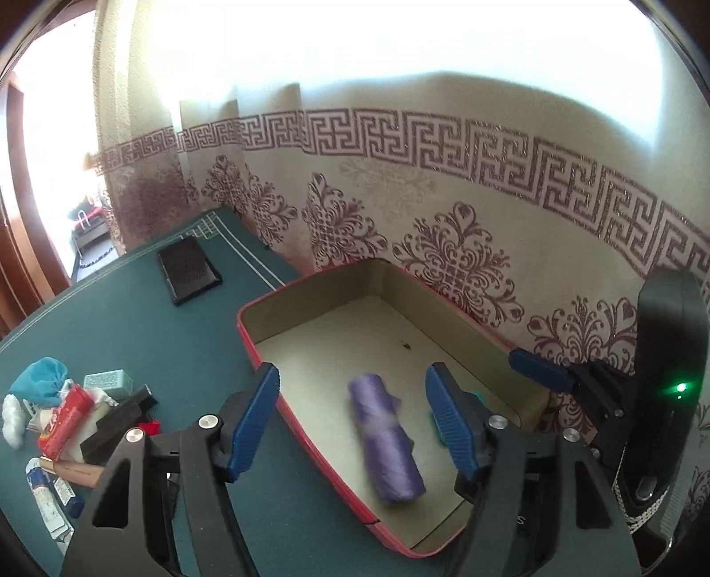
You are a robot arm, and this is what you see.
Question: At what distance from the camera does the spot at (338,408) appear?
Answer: I'd say 228 mm.

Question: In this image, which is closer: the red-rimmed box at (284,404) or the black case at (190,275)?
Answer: Pretty sure it's the red-rimmed box.

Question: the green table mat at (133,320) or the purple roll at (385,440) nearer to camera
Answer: The purple roll, by the look of it.

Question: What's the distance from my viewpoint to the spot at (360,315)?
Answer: It's roughly 313 mm from the lens.

